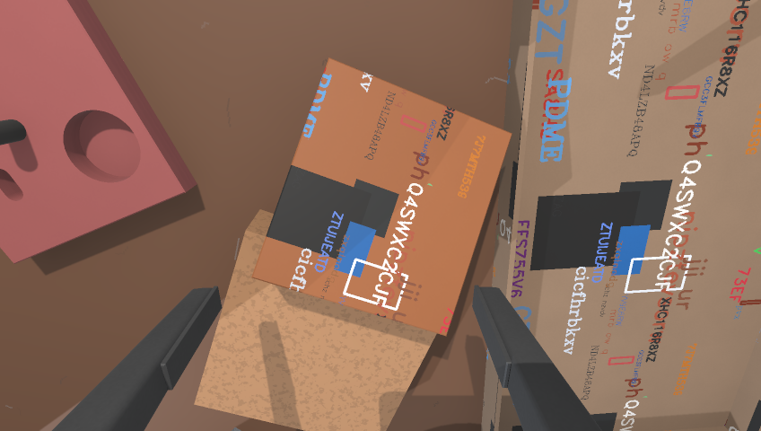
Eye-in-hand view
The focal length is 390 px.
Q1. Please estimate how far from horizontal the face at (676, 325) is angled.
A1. 0 deg.

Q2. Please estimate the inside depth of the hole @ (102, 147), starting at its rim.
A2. 10 millimeters.

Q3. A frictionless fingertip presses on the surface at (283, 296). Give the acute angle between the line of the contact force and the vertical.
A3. 0 deg.

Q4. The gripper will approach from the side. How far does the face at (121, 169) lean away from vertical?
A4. 90 deg.

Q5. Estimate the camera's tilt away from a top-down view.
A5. 21 deg.

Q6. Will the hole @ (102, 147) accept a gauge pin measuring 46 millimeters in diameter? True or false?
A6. False.

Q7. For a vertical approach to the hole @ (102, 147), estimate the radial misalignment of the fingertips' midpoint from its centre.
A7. 108 millimeters.

